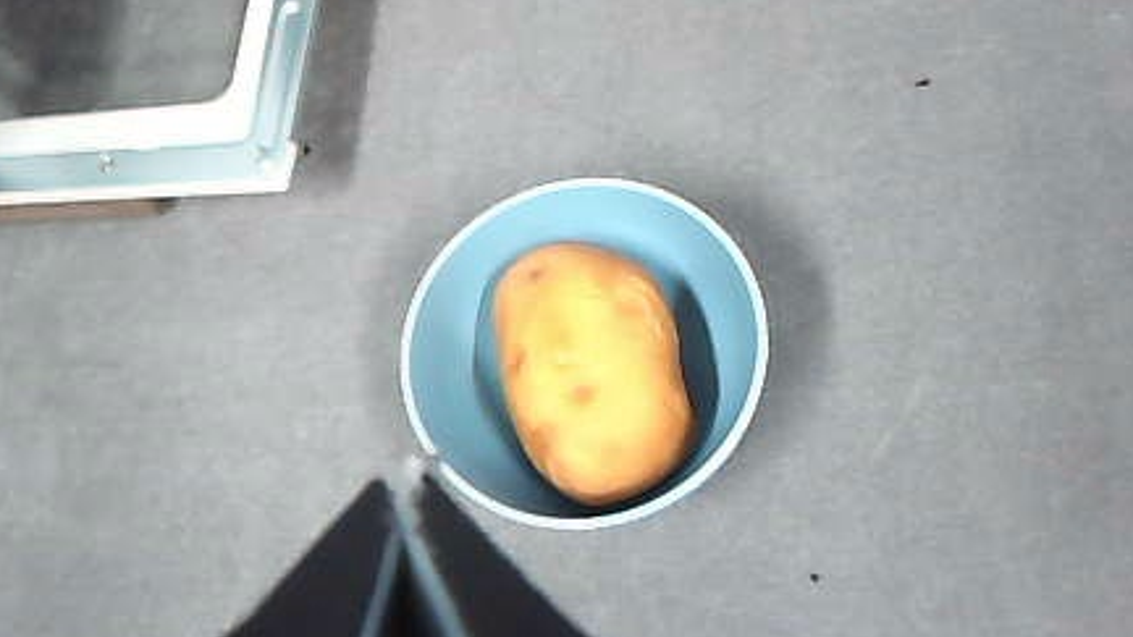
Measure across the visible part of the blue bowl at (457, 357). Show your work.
True size ≈ 11.8 cm
Edges: (584, 179), (584, 528)
Size in the image = 528 - 179 = 349 px
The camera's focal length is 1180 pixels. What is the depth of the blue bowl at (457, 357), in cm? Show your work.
Depth = focal length · true size / size in the image = 1180 · 11.8 / 349 = 39.9 cm
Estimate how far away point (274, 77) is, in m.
0.48
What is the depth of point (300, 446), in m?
0.46
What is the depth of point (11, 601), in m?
0.48
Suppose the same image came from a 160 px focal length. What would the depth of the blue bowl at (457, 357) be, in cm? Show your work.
Depth = focal length · true size / size in the image = 160 · 11.8 / 349 = 5.4 cm
